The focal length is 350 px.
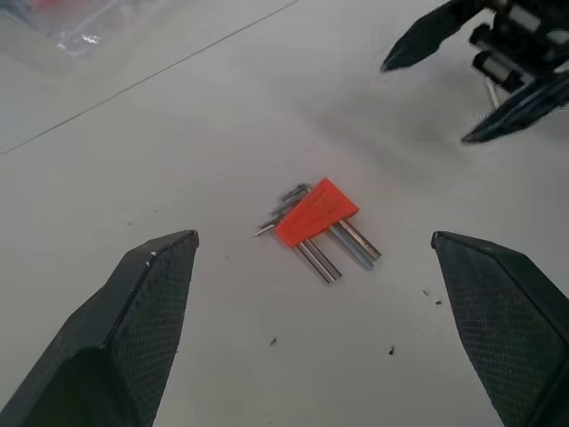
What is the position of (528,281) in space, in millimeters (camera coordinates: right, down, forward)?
(47, 13, 67)

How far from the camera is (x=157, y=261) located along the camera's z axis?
7.4 centimetres

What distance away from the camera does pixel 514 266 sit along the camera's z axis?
0.072m

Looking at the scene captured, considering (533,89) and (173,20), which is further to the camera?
(173,20)

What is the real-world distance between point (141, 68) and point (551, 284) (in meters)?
0.293

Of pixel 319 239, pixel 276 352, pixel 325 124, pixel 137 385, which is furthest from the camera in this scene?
pixel 325 124

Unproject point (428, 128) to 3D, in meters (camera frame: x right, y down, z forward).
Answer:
(0.106, -0.065, 0.262)

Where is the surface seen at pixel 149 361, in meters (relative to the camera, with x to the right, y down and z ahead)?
(-0.027, 0.029, 0.068)

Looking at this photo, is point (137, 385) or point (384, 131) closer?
point (137, 385)

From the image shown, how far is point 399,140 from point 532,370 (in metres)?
0.212

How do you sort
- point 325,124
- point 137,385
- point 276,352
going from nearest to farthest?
point 137,385 → point 276,352 → point 325,124

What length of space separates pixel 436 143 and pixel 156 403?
24.6cm

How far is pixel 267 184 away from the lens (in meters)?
0.224

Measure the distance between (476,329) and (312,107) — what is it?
215mm

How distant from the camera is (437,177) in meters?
0.239

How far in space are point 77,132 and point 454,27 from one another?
256 millimetres

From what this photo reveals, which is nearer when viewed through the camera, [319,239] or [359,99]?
[319,239]

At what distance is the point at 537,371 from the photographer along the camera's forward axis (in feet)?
0.204

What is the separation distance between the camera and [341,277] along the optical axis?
19.5 cm

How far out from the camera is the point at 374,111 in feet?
0.877

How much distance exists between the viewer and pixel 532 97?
184mm

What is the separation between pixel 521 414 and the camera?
66mm

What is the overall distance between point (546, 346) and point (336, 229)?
0.151 meters
